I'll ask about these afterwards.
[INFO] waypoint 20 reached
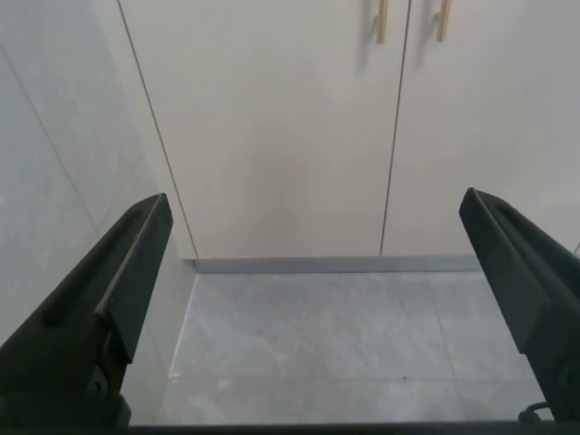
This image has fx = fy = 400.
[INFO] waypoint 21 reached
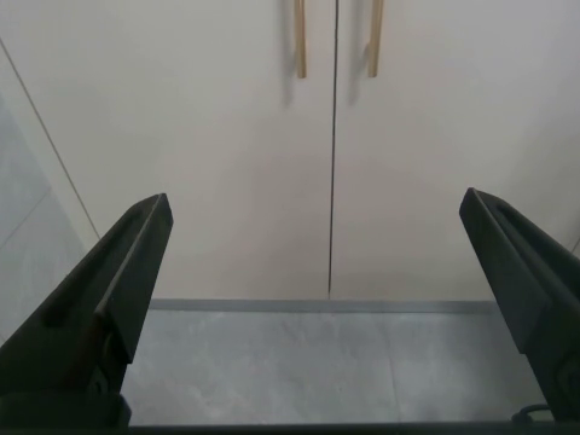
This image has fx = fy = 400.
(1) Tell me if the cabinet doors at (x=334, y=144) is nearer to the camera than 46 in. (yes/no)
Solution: Yes
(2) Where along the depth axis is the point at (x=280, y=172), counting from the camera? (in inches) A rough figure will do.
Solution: Roughly 22 in from the viewpoint.
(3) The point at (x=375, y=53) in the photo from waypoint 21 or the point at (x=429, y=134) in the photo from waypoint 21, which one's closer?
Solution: The point at (x=375, y=53) in the photo from waypoint 21, I think.
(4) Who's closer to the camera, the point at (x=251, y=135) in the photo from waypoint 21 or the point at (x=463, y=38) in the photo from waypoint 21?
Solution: It's the point at (x=463, y=38) in the photo from waypoint 21.
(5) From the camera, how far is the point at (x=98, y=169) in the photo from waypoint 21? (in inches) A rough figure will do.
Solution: The point at (x=98, y=169) in the photo from waypoint 21 sits about 22 in away.
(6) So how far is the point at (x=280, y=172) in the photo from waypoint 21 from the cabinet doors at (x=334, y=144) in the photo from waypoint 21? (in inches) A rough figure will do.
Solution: Around 3 in, point to point.
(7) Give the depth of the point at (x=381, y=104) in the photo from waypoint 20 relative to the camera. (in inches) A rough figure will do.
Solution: The point at (x=381, y=104) in the photo from waypoint 20 sits about 24 in away.
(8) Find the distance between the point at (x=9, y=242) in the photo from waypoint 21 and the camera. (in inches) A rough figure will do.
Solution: Estimated at 20 in.
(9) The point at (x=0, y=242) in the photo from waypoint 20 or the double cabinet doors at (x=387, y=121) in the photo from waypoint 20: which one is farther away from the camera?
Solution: I think the double cabinet doors at (x=387, y=121) in the photo from waypoint 20.
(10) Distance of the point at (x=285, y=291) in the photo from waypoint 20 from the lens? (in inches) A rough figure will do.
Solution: Estimated at 36 in.
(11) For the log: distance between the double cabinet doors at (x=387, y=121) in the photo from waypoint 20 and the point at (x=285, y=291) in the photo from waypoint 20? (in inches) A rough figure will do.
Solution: Somewhere around 18 in.
